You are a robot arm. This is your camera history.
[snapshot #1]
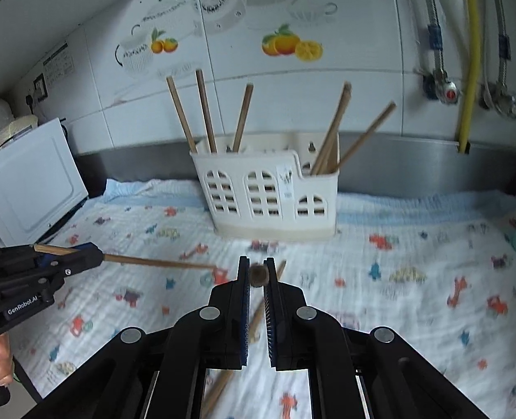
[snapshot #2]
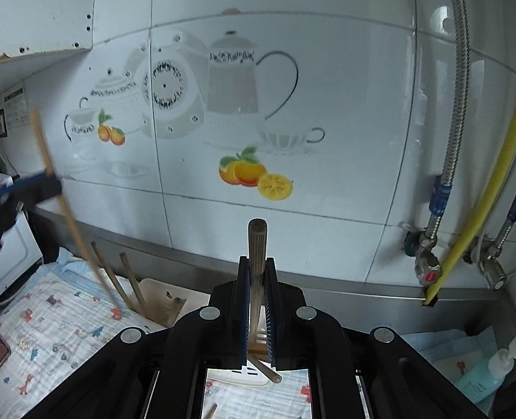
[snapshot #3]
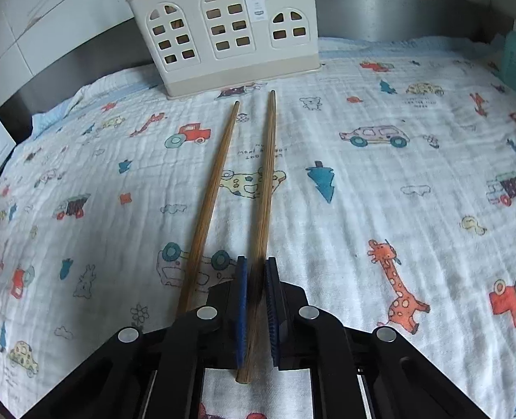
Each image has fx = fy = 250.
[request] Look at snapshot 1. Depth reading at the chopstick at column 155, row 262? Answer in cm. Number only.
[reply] 36.5
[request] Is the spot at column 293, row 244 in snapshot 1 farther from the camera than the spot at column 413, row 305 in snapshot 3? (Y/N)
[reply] Y
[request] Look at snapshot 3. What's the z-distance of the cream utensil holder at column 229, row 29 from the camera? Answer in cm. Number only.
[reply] 20.9
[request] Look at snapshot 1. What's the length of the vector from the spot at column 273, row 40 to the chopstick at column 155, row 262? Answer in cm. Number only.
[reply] 40.4
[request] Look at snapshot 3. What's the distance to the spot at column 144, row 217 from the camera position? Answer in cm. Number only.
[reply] 16.7
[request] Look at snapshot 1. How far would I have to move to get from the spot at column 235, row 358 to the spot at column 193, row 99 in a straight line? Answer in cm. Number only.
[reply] 47.6
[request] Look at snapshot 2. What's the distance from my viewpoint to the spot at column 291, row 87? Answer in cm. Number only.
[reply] 26.0
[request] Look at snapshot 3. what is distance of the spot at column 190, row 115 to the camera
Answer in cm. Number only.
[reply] 23.8
